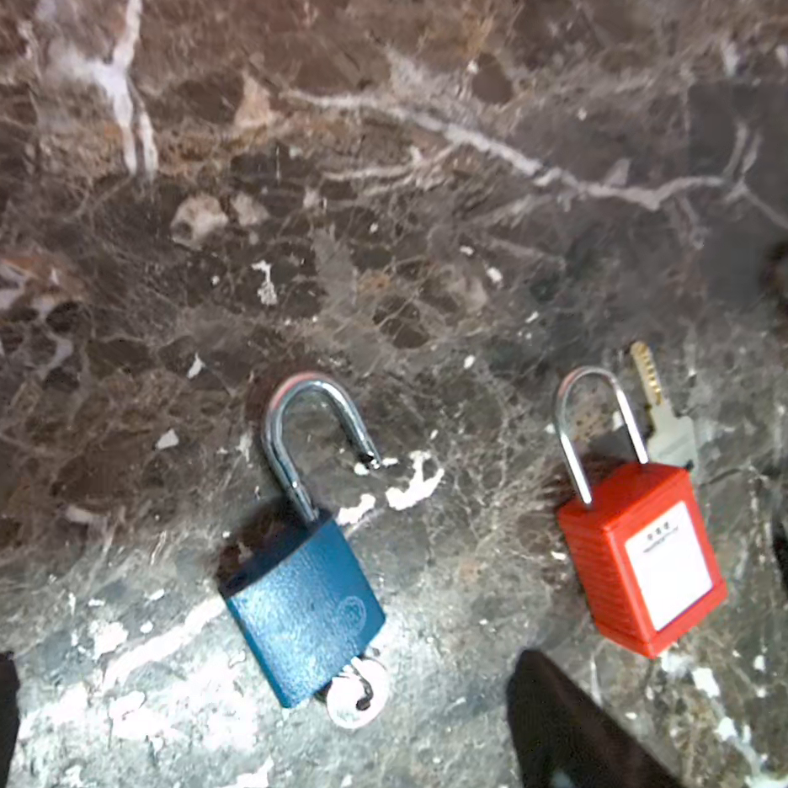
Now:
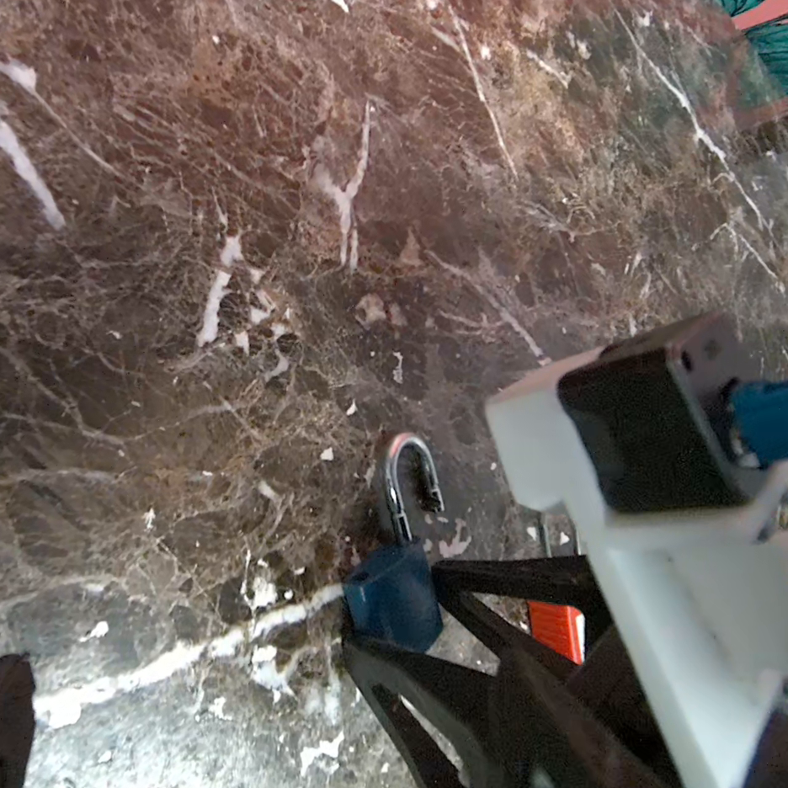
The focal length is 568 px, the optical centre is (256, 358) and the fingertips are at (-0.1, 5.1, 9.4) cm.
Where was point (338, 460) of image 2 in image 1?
[187, 441]
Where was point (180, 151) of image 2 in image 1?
out of view
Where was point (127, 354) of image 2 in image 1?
out of view
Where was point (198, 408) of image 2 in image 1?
out of view
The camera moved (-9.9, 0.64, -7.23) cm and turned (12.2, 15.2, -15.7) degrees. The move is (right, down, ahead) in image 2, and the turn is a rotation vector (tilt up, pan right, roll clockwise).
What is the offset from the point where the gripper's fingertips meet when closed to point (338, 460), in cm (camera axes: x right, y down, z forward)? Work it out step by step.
In image 1: (187, 441)
Lens distortion: small
Corrected for the turn = (187, 441) rotated by (-12.2, -15.2, 15.7) degrees = (-24, 534)
Disparity in x = -24 - 338 = -362 px
Pixels from centre = -24 - 256 = -280 px
Depth = (focal length * move right - pixels from centre * move ahead) / disparity = (568 * (-9.9) - (-280) * (-7.23)) / (-362) = (-5623.2 - 2024.4) / (-362) = -7647.6 / (-362) = 21.1 cm
Right of the camera: about 3.0 cm
Down from the camera: about 3.5 cm
Offset = (right, down, depth) - fingertips = (3.0, 3.5, 21.1) - (-0.1, 5.1, 9.4) = (3.1, -1.6, 11.7) cm
Between the fingers? no
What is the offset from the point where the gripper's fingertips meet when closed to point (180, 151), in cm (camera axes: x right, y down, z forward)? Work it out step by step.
In image 1: out of view, so can't triangulate
Depth: about 18.9 cm
Right of the camera: about -2.5 cm
Down from the camera: about -6.4 cm
Offset = (right, down, depth) - fingertips = (-2.5, -6.4, 18.9) - (-0.1, 5.1, 9.4) = (-2.4, -11.5, 9.5) cm
Between the fingers? no
